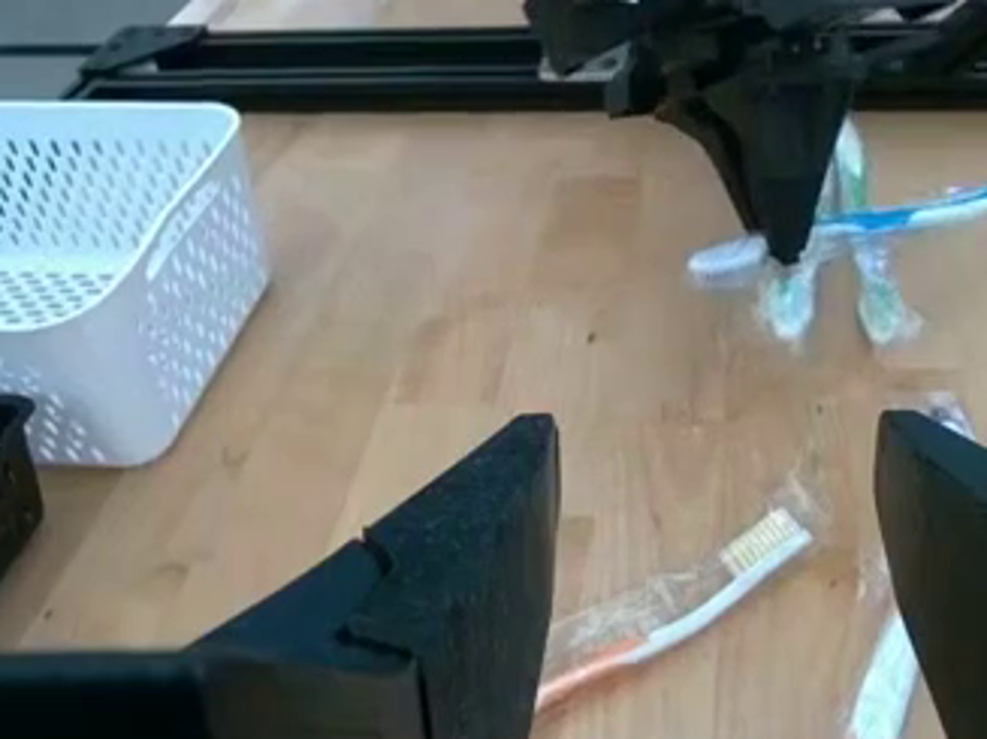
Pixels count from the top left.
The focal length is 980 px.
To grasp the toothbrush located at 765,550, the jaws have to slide right.
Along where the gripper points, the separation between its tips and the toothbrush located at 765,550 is 180 mm.
